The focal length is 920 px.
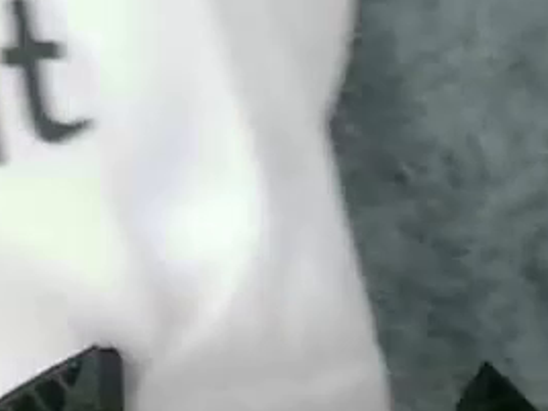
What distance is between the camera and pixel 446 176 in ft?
0.463

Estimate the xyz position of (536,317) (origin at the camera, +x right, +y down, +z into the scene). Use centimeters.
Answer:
(4.2, 1.8, 15.3)

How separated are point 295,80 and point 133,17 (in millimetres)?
24

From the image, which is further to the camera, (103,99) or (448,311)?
(448,311)

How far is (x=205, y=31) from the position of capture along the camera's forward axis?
0.125m

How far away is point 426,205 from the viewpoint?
0.143 metres

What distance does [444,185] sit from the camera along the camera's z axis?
0.465 ft

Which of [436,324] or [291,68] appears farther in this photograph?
[436,324]

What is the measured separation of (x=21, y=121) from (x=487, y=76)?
6.7 cm

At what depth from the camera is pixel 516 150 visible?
14.0 centimetres

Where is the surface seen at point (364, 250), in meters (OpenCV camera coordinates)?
(0.014, 0.007, 0.146)

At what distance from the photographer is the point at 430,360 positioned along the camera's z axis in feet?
0.508

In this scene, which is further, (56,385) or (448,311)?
(448,311)

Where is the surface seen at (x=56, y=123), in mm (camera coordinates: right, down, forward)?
(-31, -12, 130)

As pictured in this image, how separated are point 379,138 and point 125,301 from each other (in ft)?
0.147

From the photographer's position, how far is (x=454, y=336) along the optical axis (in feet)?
0.502

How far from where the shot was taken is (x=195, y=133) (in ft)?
0.429

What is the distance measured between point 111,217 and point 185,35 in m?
0.029

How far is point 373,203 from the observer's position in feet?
0.466

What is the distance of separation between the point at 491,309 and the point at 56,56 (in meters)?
0.079
